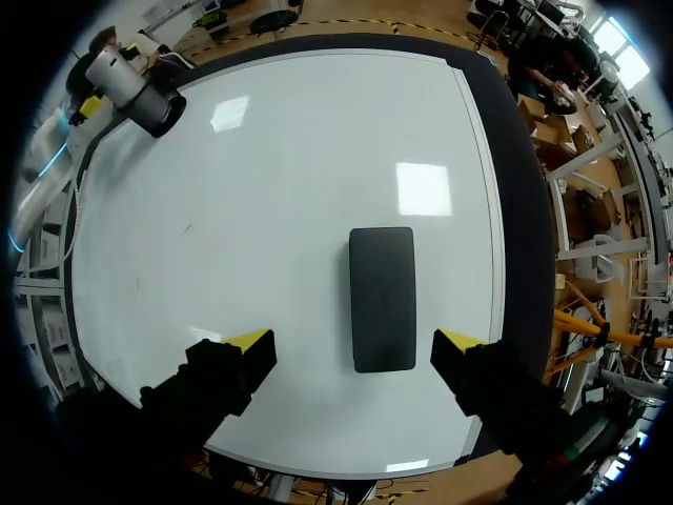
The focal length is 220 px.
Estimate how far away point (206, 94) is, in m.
0.220
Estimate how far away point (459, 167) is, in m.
0.201
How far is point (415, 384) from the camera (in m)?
0.184
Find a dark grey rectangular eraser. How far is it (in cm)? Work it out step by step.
Location: (380, 251)
Edges: (351, 300), (414, 298)
Apparent size = √((414 − 351)² + (300 − 298)²) = 63 px
True size ≈ 4.5 cm
Distance = focal length × true size ÷ apparent size = 220 × 4.5 ÷ 63 = 15.7 cm
